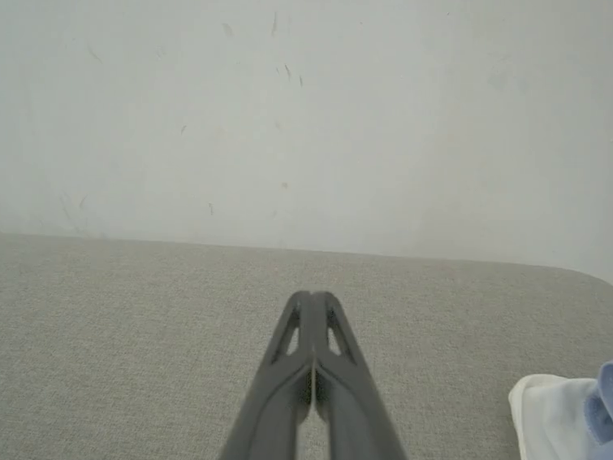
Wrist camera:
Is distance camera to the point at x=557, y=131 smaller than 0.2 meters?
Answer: no
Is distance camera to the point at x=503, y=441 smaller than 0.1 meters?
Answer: no
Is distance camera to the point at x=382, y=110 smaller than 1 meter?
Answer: yes
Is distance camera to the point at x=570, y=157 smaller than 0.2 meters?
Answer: no
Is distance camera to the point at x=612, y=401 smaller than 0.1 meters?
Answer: no
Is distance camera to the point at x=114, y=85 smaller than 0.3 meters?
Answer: no
